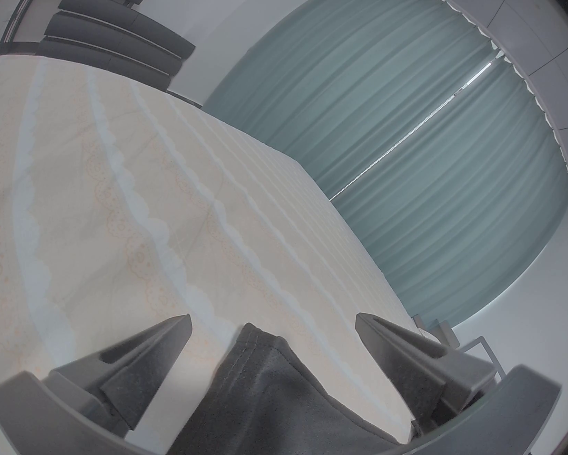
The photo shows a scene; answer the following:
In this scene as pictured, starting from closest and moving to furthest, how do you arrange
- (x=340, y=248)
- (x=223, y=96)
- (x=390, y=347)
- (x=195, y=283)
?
(x=390, y=347)
(x=195, y=283)
(x=340, y=248)
(x=223, y=96)

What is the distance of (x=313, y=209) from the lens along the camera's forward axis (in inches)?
20.48

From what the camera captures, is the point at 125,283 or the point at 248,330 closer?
the point at 125,283

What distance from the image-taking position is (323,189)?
1.431 meters

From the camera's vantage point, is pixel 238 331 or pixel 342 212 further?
pixel 342 212

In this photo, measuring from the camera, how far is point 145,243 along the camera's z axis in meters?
0.096

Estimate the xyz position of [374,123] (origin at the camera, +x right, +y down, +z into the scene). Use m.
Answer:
(0.707, -0.800, 1.196)

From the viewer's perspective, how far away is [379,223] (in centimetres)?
132.7

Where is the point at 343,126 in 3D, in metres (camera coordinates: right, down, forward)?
(0.477, -0.795, 1.284)

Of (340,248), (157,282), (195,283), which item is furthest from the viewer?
(340,248)

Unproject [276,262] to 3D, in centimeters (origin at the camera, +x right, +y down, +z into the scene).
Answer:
(-0.8, 4.0, 20.3)

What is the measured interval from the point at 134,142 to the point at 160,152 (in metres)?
0.031

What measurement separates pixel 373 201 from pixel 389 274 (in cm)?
62.2

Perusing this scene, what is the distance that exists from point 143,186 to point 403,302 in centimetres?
185.7

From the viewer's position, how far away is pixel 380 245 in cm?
135.3

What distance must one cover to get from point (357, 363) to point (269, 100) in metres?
1.823

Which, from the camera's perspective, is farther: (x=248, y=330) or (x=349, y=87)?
(x=349, y=87)

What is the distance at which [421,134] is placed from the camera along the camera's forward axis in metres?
1.084

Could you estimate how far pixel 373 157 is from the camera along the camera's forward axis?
1252mm

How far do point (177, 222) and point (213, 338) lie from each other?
90 mm

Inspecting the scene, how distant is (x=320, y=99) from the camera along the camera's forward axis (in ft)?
4.243

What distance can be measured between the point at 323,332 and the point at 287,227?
16.6 cm

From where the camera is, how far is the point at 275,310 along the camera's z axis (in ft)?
0.497
